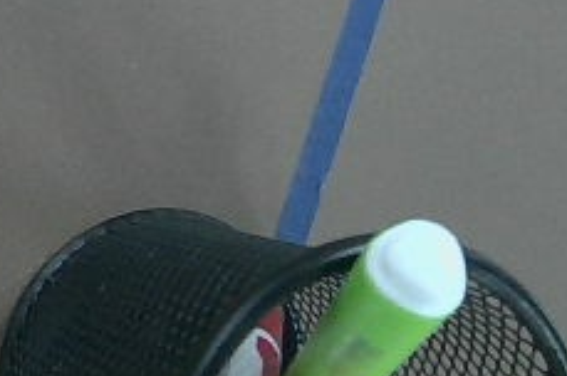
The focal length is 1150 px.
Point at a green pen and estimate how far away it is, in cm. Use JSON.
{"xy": [404, 285], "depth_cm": 18.6}
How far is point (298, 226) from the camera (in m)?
0.30
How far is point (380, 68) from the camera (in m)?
0.31
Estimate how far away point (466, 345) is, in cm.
25.5
